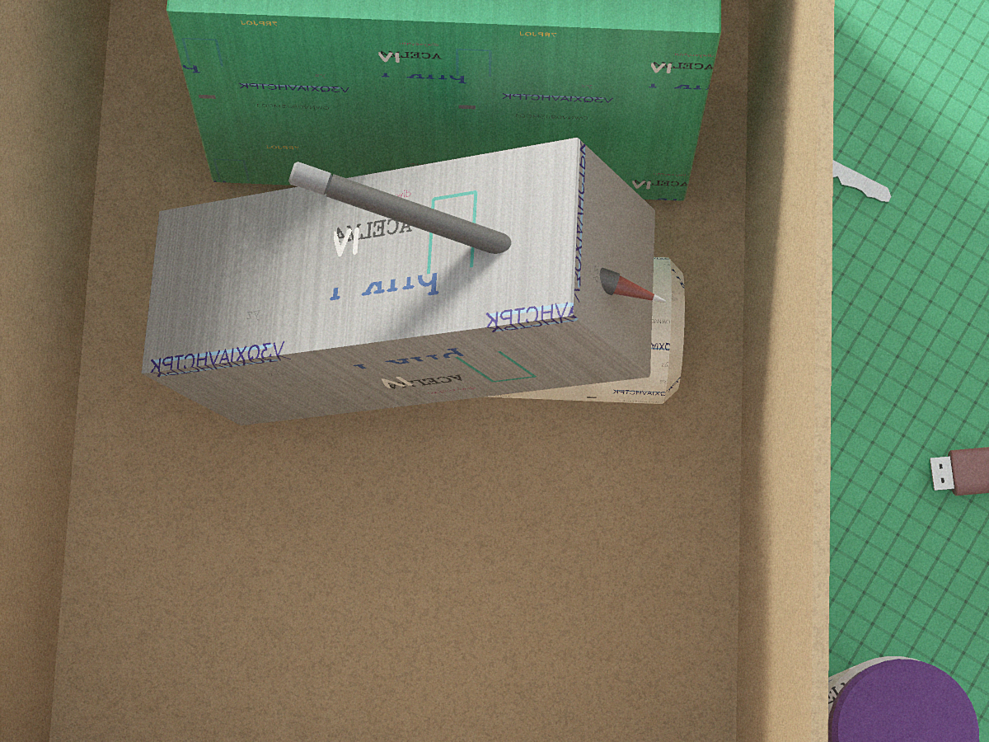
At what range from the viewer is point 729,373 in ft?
3.075

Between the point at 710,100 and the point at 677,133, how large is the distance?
0.086 metres

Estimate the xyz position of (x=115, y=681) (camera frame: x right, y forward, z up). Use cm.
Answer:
(-16.1, 90.9, -13.2)

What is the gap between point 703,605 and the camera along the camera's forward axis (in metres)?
0.916

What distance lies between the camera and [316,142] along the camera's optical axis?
90.5 cm

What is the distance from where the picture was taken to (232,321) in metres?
0.834

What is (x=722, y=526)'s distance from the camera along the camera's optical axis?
923mm

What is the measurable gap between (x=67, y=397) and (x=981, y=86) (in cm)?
42.9

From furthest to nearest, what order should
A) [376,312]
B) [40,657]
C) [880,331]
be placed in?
[880,331] → [40,657] → [376,312]

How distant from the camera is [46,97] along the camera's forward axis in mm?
849

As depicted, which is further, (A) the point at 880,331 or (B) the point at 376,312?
(A) the point at 880,331

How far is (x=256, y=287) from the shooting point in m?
0.834

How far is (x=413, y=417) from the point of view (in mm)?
933

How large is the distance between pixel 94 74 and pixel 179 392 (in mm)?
165

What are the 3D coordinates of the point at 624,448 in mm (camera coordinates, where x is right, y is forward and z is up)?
(56, 930, -33)

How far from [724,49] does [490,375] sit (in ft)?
0.750

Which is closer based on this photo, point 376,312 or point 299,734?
point 376,312

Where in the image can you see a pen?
(433,221)
